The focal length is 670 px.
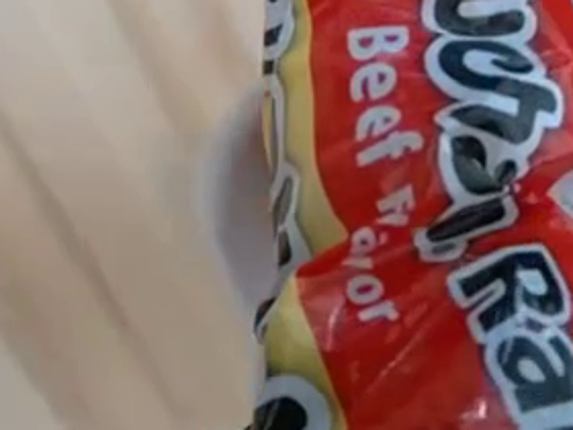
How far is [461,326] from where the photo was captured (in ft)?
0.197

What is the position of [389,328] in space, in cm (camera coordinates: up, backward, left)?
(-1.1, -6.4, -1.0)

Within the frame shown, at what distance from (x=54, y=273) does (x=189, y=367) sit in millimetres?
44

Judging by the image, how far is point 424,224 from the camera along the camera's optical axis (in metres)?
0.069

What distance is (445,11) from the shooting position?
0.079m

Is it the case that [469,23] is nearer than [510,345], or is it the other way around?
[510,345]

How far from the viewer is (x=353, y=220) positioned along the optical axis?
0.075 m

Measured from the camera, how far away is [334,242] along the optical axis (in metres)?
0.075

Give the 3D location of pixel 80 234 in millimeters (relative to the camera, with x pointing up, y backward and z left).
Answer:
(-5, -185, 52)

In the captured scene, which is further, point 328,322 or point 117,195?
point 117,195

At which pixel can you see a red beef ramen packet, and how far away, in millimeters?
(496, 279), 61 millimeters

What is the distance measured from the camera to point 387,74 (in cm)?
7.8

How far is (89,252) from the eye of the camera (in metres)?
0.186

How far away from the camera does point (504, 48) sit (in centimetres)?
7.6

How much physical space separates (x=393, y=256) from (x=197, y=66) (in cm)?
13.5

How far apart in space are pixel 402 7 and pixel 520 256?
3.6cm
